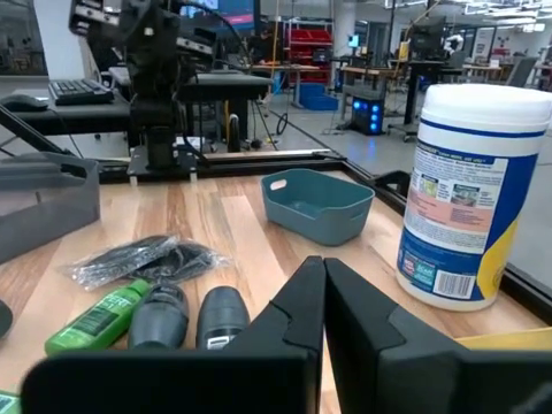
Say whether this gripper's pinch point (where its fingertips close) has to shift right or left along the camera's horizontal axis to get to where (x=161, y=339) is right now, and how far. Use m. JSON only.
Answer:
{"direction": "left", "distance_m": 0.099}

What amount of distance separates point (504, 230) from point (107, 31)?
510 mm

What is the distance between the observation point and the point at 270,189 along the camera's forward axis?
570 millimetres

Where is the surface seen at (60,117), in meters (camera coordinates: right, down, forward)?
(-0.573, -0.237, 1.007)

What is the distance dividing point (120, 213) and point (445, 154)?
0.467 meters

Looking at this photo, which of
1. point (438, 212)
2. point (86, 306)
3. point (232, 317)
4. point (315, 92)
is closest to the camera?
point (232, 317)

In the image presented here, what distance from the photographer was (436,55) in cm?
470.0

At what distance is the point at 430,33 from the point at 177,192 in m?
4.989

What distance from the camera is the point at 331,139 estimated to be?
194.09 inches

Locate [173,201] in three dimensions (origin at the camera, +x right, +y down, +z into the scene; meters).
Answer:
(-0.170, -0.008, 0.627)

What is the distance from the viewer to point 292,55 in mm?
5356

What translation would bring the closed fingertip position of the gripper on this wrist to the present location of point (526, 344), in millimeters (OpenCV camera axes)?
(156, 74, 137)

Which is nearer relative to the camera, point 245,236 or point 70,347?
point 70,347

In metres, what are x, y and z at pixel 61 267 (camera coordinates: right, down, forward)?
(-0.247, 0.070, 0.436)

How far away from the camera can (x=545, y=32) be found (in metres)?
5.073

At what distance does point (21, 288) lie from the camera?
1.303 feet

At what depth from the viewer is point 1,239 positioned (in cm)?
43.1

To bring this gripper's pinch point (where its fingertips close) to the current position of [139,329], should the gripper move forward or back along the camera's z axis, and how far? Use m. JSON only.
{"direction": "forward", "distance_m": 0.178}

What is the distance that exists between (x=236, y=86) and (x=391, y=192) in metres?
0.764

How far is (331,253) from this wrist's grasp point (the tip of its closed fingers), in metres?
0.374

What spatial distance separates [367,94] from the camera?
5178 millimetres

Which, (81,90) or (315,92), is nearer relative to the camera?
(81,90)

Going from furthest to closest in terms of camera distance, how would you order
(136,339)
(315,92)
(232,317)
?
(315,92), (232,317), (136,339)

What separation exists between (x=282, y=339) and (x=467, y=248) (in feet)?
1.089

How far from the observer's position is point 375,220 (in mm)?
572

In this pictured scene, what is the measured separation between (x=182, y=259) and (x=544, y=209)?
3.341 metres

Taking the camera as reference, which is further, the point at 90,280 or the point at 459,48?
the point at 459,48
